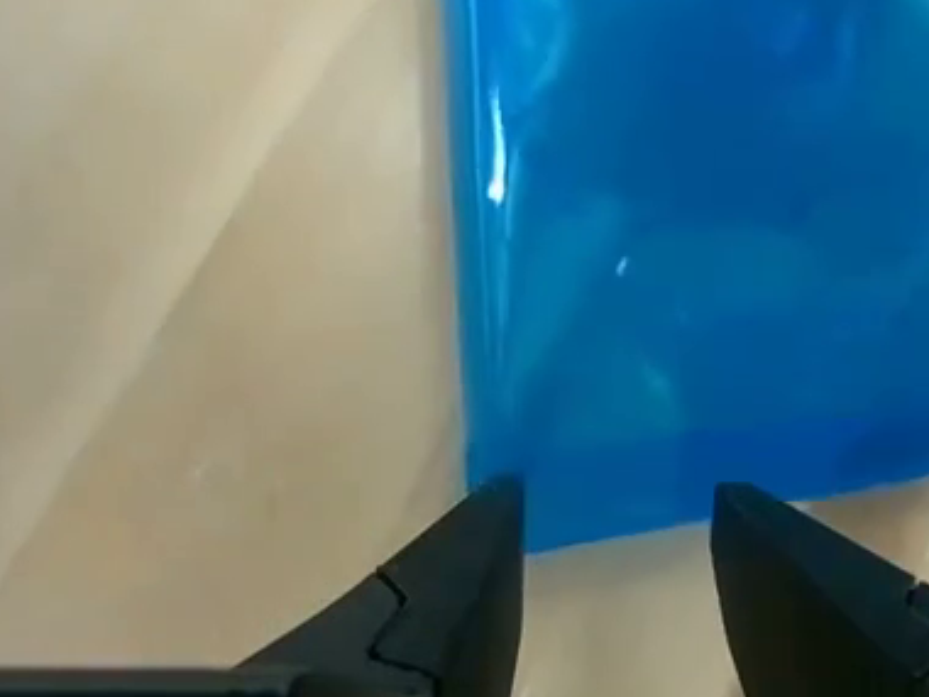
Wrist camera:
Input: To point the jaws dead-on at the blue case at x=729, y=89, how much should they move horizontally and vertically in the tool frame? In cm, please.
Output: right: 2.2 cm; up: 5.6 cm
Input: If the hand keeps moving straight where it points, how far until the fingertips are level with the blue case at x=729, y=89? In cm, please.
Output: ~6.7 cm
